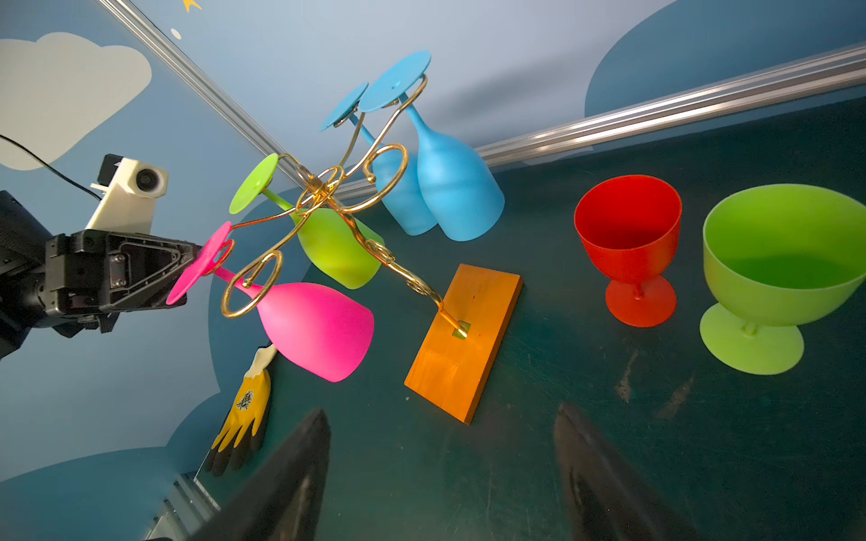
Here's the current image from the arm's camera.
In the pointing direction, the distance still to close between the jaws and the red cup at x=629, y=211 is 9.6 inches.
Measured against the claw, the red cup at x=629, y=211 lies right.
